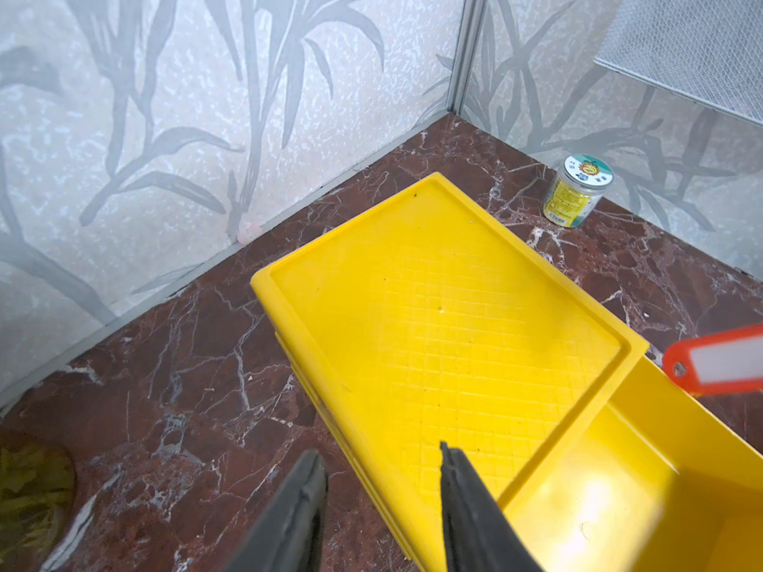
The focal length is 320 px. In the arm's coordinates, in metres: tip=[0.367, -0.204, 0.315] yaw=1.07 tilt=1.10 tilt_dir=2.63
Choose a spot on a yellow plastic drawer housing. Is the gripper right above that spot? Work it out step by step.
Yellow plastic drawer housing: at (442, 338)
Spot straight below the gripper: (377, 495)
Gap right in the picture ≈ 0.042 m
Gap up in the picture ≈ 0.082 m
Picture right, in the arm's axes = (cos(yaw), sin(yaw)) = (cos(1.07), sin(1.07)) = (0.480, 0.877)
Picture up, in the arm's axes = (-sin(yaw), cos(yaw)) = (-0.877, 0.480)
Move = gap right * picture right + gap up * picture up = 0.042 * (0.480, 0.877) + 0.082 * (-0.877, 0.480) = (-0.052, 0.076) m
Target = tip + move = (0.367, -0.204) + (-0.052, 0.076) = (0.315, -0.128) m
Distance to move = sqrt((-0.052)^2 + 0.076^2) = 0.092 m
Lined up (within 0.02 m)? 0.092 >= 0.02, so no
